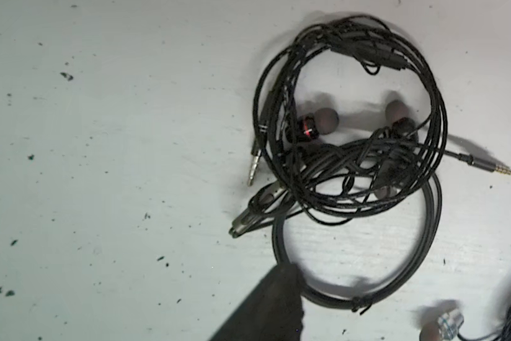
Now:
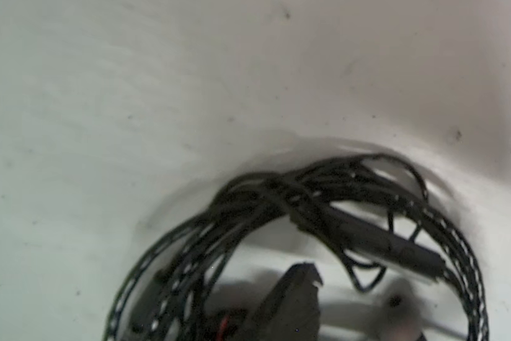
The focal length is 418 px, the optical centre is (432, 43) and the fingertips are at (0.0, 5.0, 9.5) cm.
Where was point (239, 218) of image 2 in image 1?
[307, 43]
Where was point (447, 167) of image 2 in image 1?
[399, 21]
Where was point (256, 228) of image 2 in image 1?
[312, 57]
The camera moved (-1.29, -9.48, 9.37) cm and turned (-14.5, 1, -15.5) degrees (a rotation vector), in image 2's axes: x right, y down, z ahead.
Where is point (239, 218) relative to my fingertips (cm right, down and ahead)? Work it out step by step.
In image 1: (307, 43)
Lens distortion: small
Without the rotation = (307, 43) rotated by (14.5, -1, 15.5) degrees = (313, -101)
Disparity in y = -101 - 218 = -319 px
Pixels from centre = -101 - 43 = -144 px
Depth = (focal length * move down - pixels from centre * move ahead) / disparity = (418 * (-9.48) - (-144) * 9.37) / (-319) = (-3962.64 - (-1349.28)) / (-319) = -2613.36 / (-319) = 8.2 cm
Right of the camera: about -3.8 cm
Down from the camera: about 3.2 cm
Offset = (right, down, depth) - fingertips = (-3.8, 3.2, 8.2) - (0.0, 5.0, 9.5) = (-3.8, -1.8, -1.3) cm
Is that point where the fingertips would close? no
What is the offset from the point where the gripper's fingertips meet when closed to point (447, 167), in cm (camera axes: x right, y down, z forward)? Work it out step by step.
In image 1: (399, 21)
Lens distortion: small
Without the rotation = (399, 21) rotated by (14.5, -1, 15.5) degrees = (412, -97)
Disparity in y = -97 - 167 = -264 px
Pixels from centre = -97 - 43 = -140 px
Depth = (focal length * move down - pixels from centre * move ahead) / disparity = (418 * (-9.48) - (-140) * 9.37) / (-264) = (-3962.64 - (-1311.8)) / (-264) = -2650.84 / (-264) = 10.0 cm
Right of the camera: about 0.4 cm
Down from the camera: about 2.8 cm
Offset = (right, down, depth) - fingertips = (0.4, 2.8, 10.0) - (0.0, 5.0, 9.5) = (0.4, -2.2, 0.5) cm
Is that point where the fingertips would close? no
